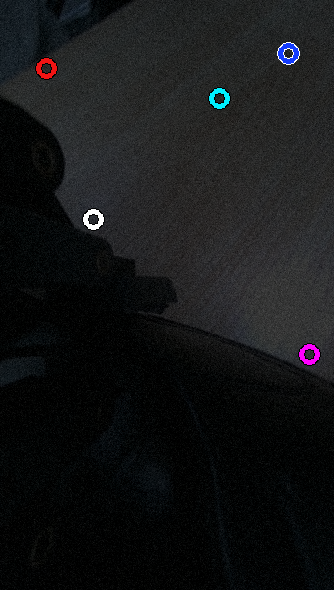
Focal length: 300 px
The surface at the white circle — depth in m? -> Approximately 0.173 m.
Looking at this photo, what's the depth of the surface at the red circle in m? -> Approximately 0.205 m.
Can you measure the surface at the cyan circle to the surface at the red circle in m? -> Approximately 0.121 m.
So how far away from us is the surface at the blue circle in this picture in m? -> Approximately 0.241 m.
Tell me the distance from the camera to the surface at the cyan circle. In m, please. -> Approximately 0.216 m.
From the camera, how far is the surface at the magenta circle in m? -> Approximately 0.165 m.
